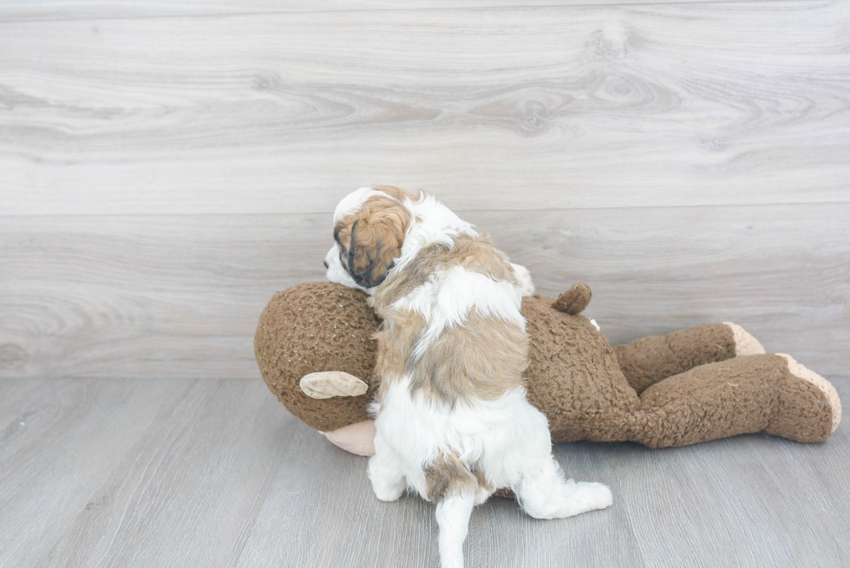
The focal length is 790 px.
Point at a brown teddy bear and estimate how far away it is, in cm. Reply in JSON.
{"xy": [558, 374], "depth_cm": 73.5}
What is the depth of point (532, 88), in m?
0.819
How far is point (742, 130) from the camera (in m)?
0.819
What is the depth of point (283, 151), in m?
0.856
